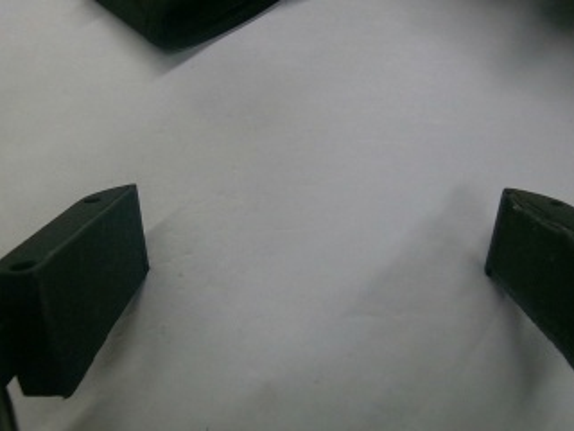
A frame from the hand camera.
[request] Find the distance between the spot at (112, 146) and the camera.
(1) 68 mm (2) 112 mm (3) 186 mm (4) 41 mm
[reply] (2)
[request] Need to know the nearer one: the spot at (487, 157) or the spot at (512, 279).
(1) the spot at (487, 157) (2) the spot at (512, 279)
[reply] (2)
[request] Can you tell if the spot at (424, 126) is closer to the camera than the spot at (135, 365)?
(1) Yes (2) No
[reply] (2)
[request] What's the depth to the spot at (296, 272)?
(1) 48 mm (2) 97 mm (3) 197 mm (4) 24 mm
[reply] (2)
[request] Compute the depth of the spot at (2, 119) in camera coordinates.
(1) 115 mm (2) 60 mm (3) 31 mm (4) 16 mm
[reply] (1)
